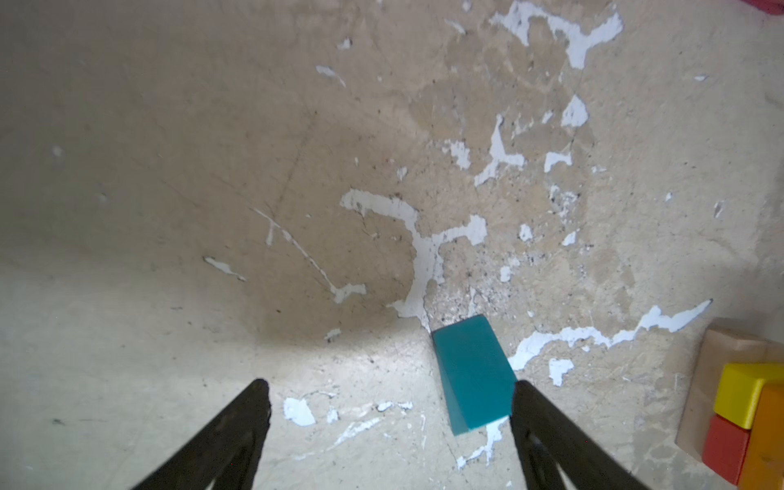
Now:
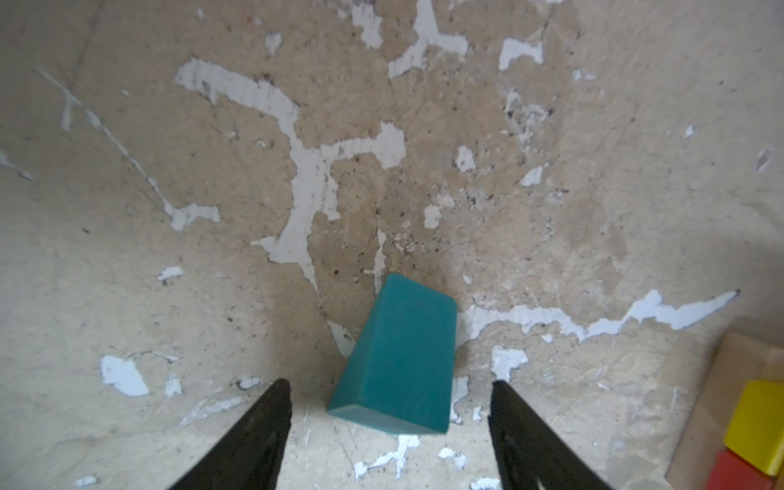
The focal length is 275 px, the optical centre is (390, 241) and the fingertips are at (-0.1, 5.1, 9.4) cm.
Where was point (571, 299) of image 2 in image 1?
[600, 319]
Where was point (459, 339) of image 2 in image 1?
[526, 357]
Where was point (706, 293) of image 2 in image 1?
[690, 304]
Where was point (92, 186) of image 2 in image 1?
[284, 280]
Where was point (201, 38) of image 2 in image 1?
[357, 175]
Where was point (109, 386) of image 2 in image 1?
[288, 421]
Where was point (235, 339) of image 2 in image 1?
[375, 375]
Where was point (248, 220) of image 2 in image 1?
[385, 290]
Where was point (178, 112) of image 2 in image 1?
[341, 224]
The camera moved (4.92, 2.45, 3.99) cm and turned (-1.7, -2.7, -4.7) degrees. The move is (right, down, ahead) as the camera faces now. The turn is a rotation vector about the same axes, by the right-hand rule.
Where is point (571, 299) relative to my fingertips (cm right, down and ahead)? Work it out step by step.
In image 1: (600, 319)
Lens distortion: small
With the camera's turn undone = (600, 319) rotated by (1.7, 2.7, 4.7) degrees = (612, 331)
Disparity in x = 612 - 571 = 41 px
Pixels from centre = 612 - 390 = 222 px
Depth = (focal length * move right - pixels from centre * move ahead) / disparity = (275 * 4.92 - 222 * 3.99) / 41 = (1353 - 885.78) / 41 = 467.22 / 41 = 11.4 cm
Right of the camera = (x - centre x) * depth / focal length = (571 - 390) * 11.4 / 275 = 7.5 cm
Down from the camera = (y - centre y) * depth / focal length = (299 - 241) * 11.4 / 275 = 2.4 cm
From the fingertips = (right, down, depth) - fingertips = (7.5, 2.4, 11.4) - (-0.1, 5.1, 9.4) = (7.6, -2.7, 2.0) cm
Would the fingertips close on that exact spot? no
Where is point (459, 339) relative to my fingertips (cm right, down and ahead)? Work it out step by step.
In image 1: (526, 357)
Lens distortion: small
With the camera's turn undone = (526, 357) rotated by (1.7, 2.7, 4.7) degrees = (531, 361)
Disparity in x = 531 - 459 = 72 px
Pixels from centre = 531 - 390 = 141 px
Depth = (focal length * move right - pixels from centre * move ahead) / disparity = (275 * 4.92 - 141 * 3.99) / 72 = (1353 - 562.59) / 72 = 790.41 / 72 = 11.0 cm
Right of the camera ~ 2.8 cm
Down from the camera ~ 3.6 cm
From the fingertips = (right, down, depth) - fingertips = (2.8, 3.6, 11.0) - (-0.1, 5.1, 9.4) = (2.9, -1.5, 1.6) cm
Would the fingertips close on that exact spot? no
